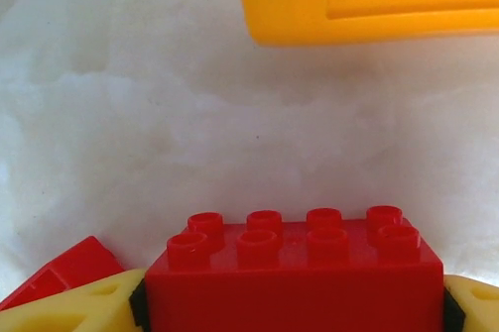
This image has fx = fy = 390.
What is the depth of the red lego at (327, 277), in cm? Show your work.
True size ≈ 6.3 cm
Edges: (146, 283), (442, 274)
Size in the image = √((442 - 146)² + (283 - 274)²) = 296 px
Depth = focal length · true size / size in the image = 390 · 6.3 / 296 = 8.3 cm
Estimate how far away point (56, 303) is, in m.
0.073
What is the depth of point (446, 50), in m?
0.105
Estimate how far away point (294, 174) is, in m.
0.111
